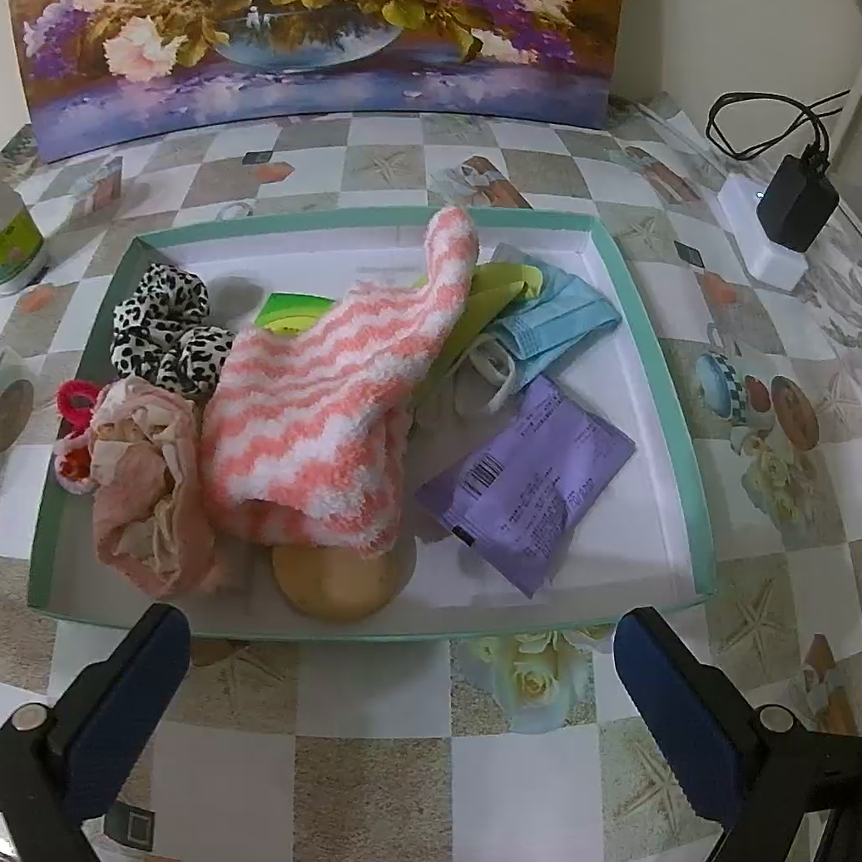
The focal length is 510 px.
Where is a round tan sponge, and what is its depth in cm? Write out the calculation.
Position in the image: (339, 580)
Edges: (277, 582), (397, 587)
Span in the image = √((397 - 277)² + (587 - 582)²) = 120 px
Real span ≈ 5.0 cm
Depth = focal length · real span / span in the image = 510 · 5.0 / 120 = 21.2 cm
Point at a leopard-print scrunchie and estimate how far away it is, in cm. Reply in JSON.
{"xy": [165, 330], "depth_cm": 24.0}
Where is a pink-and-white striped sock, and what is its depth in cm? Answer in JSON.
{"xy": [339, 413], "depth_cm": 16.6}
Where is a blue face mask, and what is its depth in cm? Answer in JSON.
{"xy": [556, 322], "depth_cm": 24.2}
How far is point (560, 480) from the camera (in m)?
0.22
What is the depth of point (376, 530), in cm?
17.5
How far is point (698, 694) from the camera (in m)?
0.07
